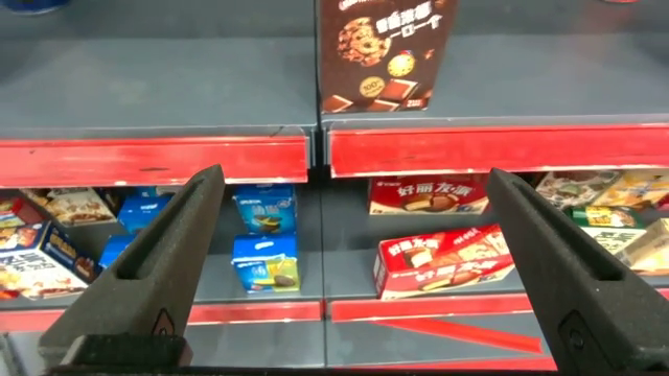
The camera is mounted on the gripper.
Pick the blue snack box at [263, 252] as your reference: is the red wafer box at [435, 262] to the left or to the right in the frame?
right
From the camera's view, to reach the blue snack box at [263, 252], which way must the brown box at [384, 36] travel horizontally?
left
relative to the camera, is the red wafer box at [435, 262] farther or closer than the brown box at [384, 36]?
farther
Would you say the blue snack box at [263, 252] is wider than 20 centimeters? (Y/N)
N
